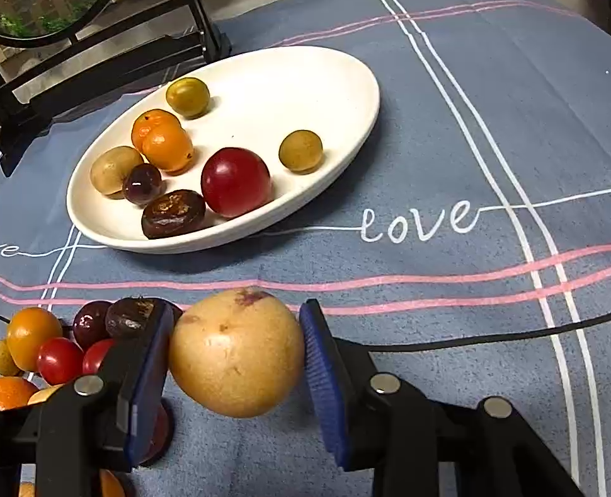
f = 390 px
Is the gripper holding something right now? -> Yes, it has a round, tan object between its jaws.
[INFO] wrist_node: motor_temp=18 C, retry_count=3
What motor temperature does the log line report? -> The log line reports a motor temperature of 18 C.
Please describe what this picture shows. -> A gripper with blue pads holds a round, tan item above a blue cloth, with a white oval dish of small fruit-like items behind it and more such items piled at the lower left.
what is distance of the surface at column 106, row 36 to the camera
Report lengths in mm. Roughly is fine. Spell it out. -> three hundred seventy-nine millimetres
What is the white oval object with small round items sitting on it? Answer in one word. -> Plate
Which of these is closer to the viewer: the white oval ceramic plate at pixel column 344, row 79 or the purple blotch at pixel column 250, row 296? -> the purple blotch
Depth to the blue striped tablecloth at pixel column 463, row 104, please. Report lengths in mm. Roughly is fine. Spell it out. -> two hundred fifty millimetres
